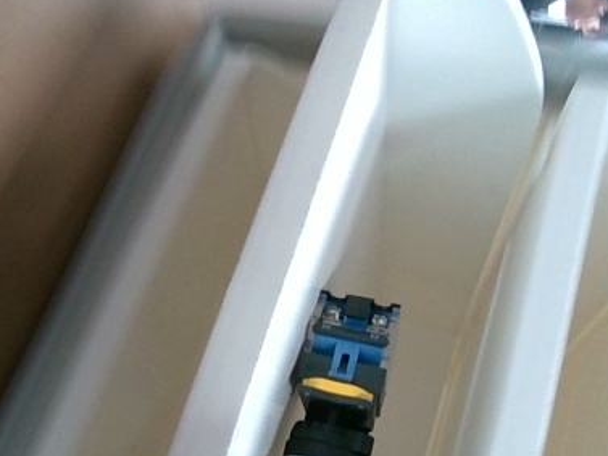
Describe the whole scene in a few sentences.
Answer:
A black and blue electrical component with a yellow piece on it sits inside a white bin or compartment. Pale walls divide the space into sections with tan bottoms, and a blurry brown area fills the left side.
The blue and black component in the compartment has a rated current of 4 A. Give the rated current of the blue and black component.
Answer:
4 A
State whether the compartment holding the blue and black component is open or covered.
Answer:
Open
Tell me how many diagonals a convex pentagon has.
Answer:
A convex pentagon has five diagonals.
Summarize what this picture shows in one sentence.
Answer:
The picture shows a blue and black electrical part with a yellow piece lying in a white-walled compartment.
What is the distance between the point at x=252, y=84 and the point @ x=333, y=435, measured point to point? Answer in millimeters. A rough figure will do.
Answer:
158 millimeters
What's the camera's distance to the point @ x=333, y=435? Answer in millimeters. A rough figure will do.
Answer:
174 millimeters
